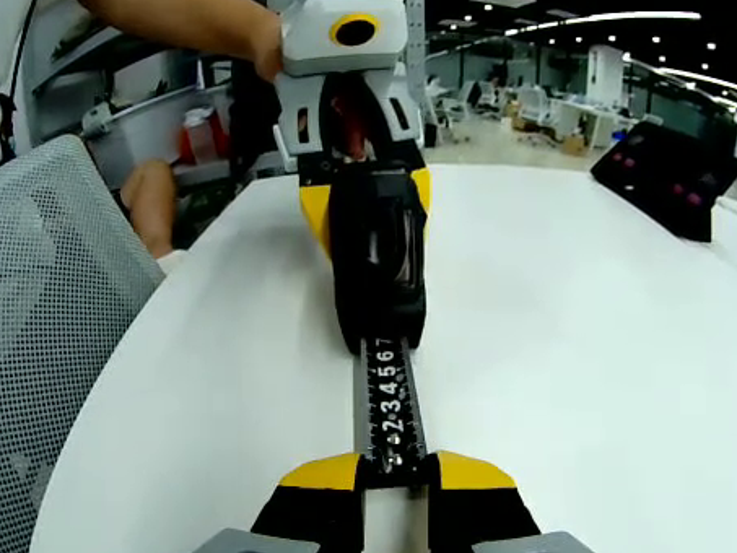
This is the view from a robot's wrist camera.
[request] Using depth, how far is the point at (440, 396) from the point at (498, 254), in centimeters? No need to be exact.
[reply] Approx. 14 cm
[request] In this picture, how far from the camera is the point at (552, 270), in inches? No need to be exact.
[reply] Approx. 9 in
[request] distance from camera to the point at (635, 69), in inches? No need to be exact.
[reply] Approx. 128 in
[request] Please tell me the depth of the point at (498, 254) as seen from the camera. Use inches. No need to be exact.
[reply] Approx. 10 in
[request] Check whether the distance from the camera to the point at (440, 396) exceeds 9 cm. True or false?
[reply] True
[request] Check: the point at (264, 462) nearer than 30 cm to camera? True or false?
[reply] True
